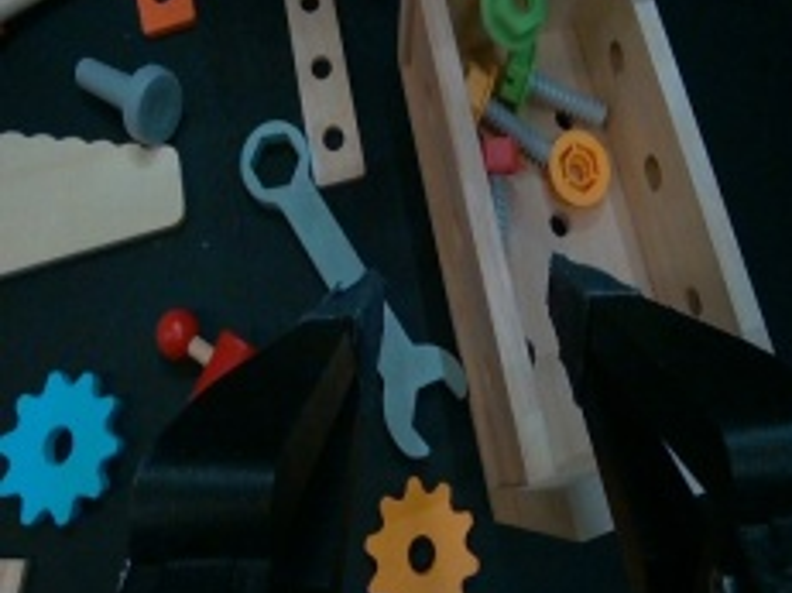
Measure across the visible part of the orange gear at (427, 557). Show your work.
Real span ≈ 5.0 cm
Edge pixels: (368, 557), (474, 557)
Span in the image = 474 - 368 = 106 px
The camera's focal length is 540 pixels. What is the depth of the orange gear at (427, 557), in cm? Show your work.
Distance = focal length · real span / span in the image = 540 · 5.0 / 106 = 25.5 cm
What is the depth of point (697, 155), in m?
0.25
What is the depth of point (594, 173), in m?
0.30
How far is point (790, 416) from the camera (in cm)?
7.5
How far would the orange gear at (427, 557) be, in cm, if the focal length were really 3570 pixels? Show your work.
Distance = focal length · real span / span in the image = 3570 · 5.0 / 106 = 168.4 cm
